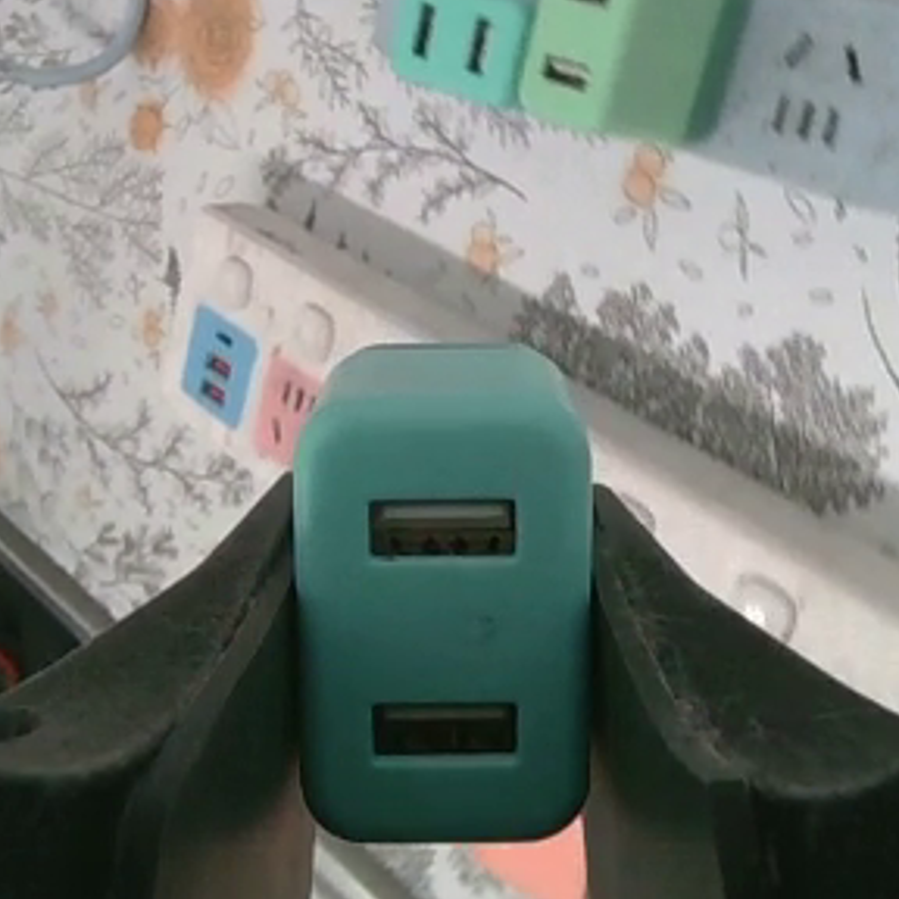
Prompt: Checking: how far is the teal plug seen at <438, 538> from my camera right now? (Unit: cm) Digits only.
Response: 10.6

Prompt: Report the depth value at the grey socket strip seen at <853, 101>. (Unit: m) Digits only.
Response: 0.270

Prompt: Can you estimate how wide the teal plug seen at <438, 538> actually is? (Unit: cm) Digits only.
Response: 2.5

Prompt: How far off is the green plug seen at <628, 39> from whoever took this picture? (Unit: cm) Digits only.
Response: 25.6

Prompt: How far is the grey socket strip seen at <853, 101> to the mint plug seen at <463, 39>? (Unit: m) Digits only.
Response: 0.089

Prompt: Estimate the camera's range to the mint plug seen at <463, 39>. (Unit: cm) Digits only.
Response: 28.4

